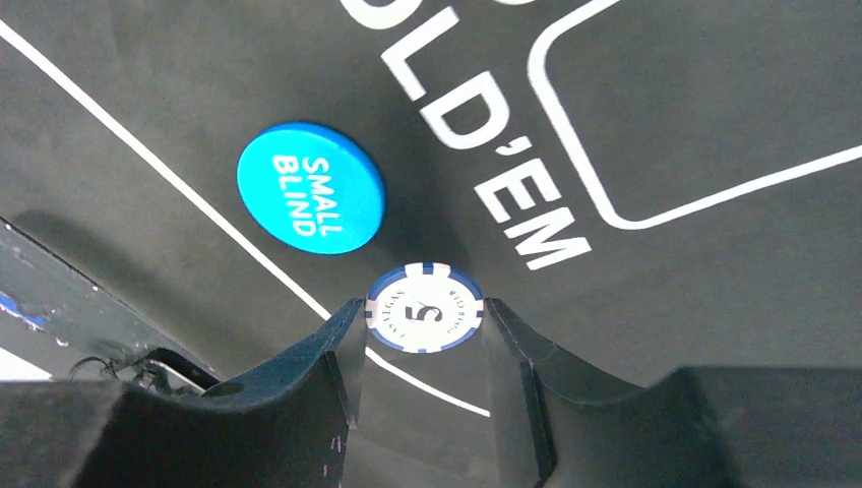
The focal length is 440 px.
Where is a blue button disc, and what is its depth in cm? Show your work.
Position in the image: (309, 182)
Edges: (248, 145), (377, 231)
Apparent size = sqrt((377 - 248)^2 + (231 - 145)^2) = 155 px
True size ≈ 4.9 cm
Distance from the camera = focal length * true size / apparent size = 440 * 4.9 / 155 = 13.9 cm
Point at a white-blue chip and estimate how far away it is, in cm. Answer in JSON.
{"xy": [423, 304], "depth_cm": 14.7}
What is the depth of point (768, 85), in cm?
10.8
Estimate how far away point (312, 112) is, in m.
0.132
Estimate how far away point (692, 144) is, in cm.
12.1
